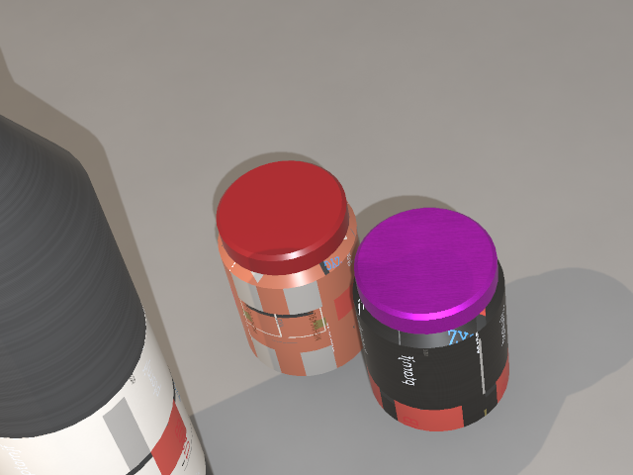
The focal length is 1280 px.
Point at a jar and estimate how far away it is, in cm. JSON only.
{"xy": [292, 265], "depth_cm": 60.7}
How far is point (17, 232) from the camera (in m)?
0.432
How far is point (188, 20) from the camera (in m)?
0.882
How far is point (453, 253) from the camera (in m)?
0.592
